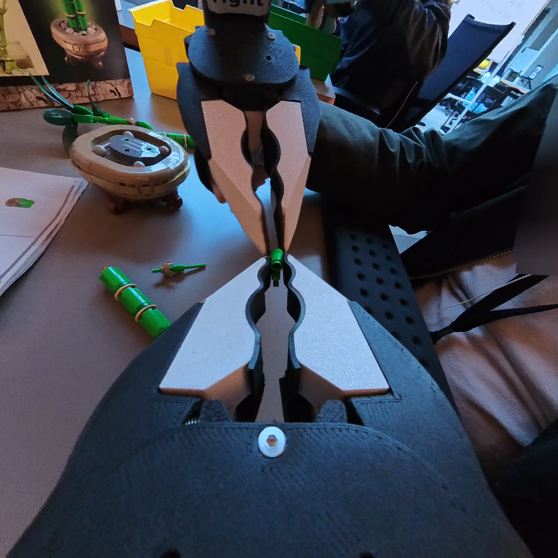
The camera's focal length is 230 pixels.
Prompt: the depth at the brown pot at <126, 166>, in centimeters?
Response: 22.9 centimeters

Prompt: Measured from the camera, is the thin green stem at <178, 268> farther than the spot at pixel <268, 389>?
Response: Yes

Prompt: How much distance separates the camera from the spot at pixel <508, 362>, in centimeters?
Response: 23.3 centimeters

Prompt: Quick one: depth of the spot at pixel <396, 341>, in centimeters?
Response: 7.8 centimeters

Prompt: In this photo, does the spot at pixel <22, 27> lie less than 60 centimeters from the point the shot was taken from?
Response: Yes

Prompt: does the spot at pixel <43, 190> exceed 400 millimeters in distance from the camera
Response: No

